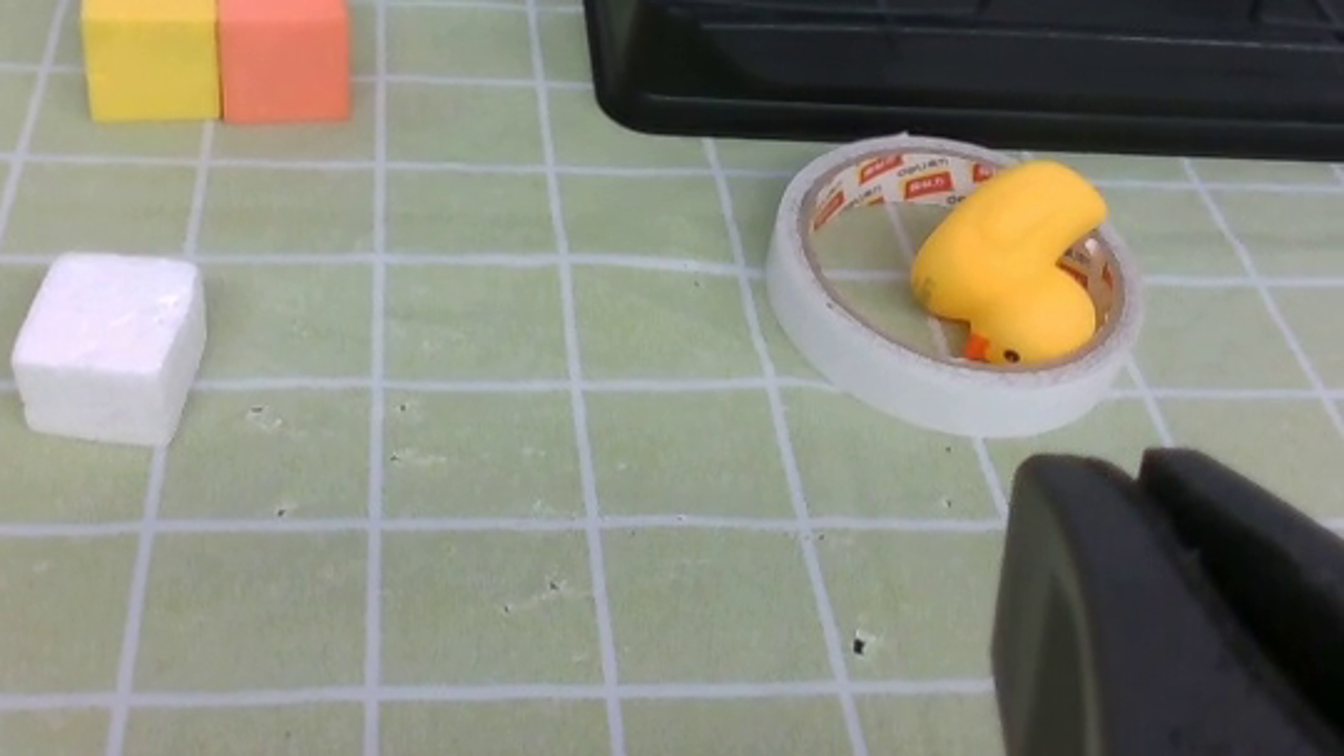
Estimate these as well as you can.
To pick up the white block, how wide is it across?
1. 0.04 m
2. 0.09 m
1. 0.04 m
